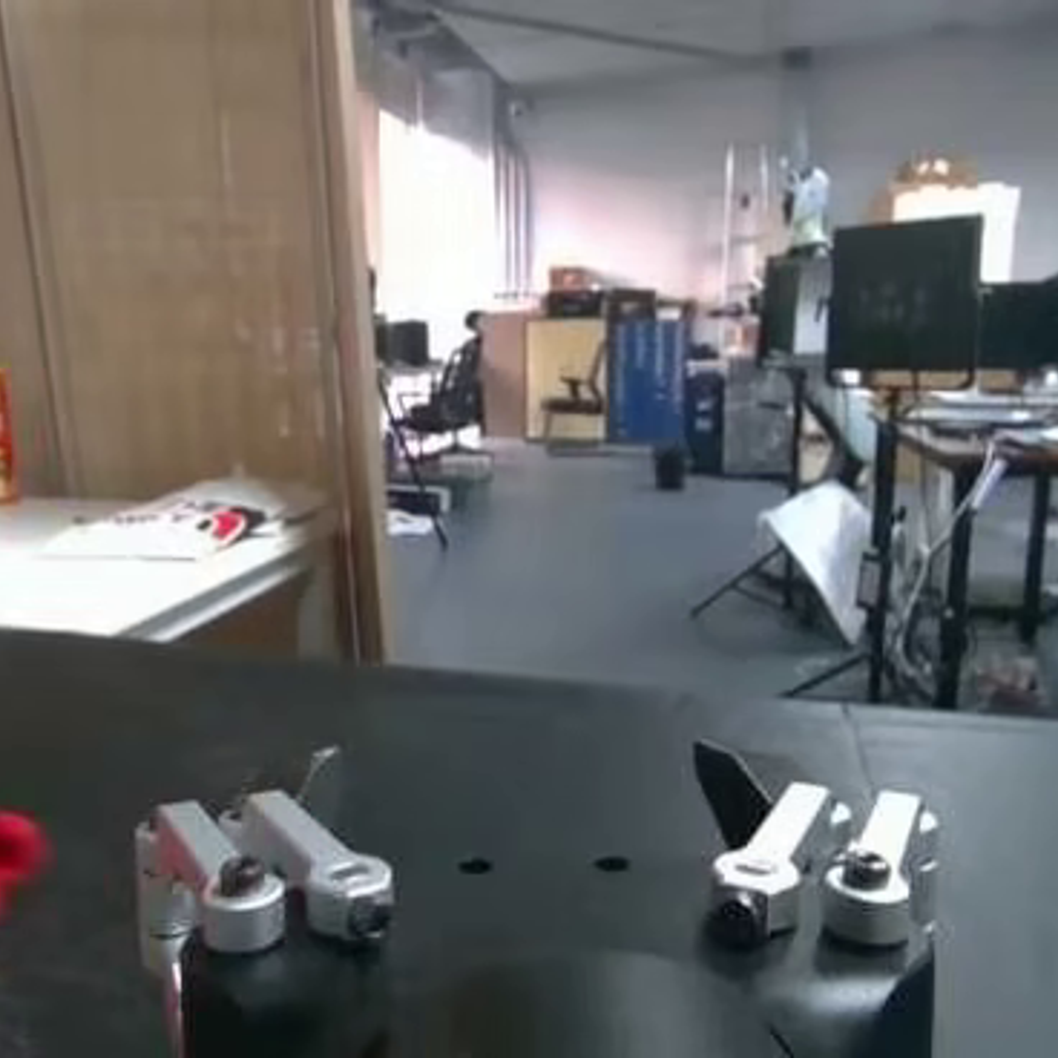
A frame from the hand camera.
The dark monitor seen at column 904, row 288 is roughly 0.31 meters across.
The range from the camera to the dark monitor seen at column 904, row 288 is 2.05 meters.
